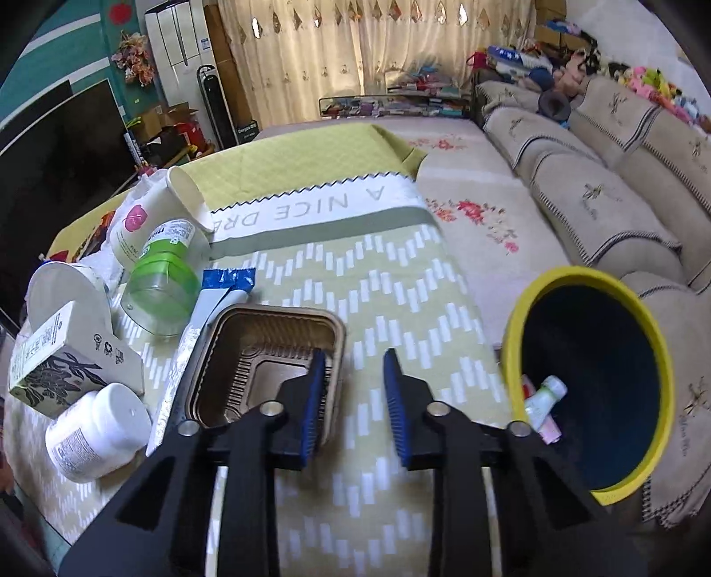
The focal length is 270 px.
The spot at (202, 376) is how far from the camera? -> About 4.3 inches from the camera.
the spot at (167, 162) further than 100 inches from cam
(Y/N) -> N.
hey which is further back, the spot at (258, 353) or the spot at (221, 237) -> The spot at (221, 237) lies farther out.
